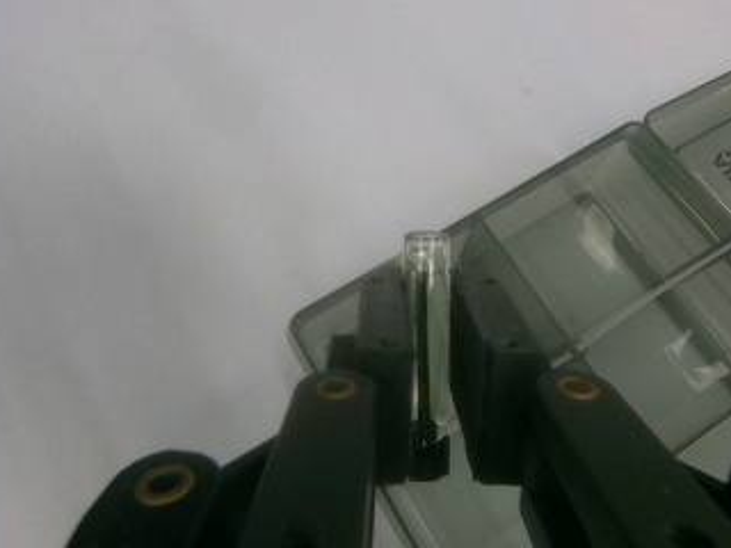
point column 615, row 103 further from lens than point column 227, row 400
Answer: Yes
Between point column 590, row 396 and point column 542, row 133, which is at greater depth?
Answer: Point column 542, row 133
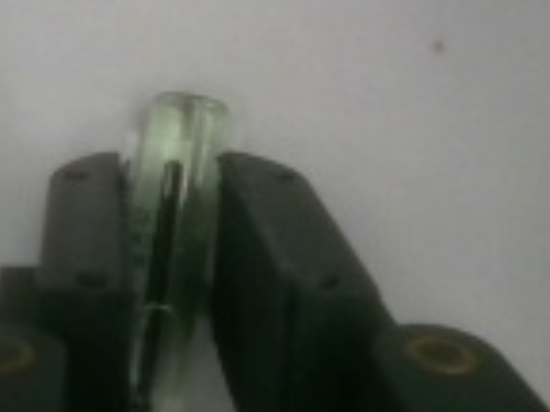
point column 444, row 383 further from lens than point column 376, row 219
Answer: No
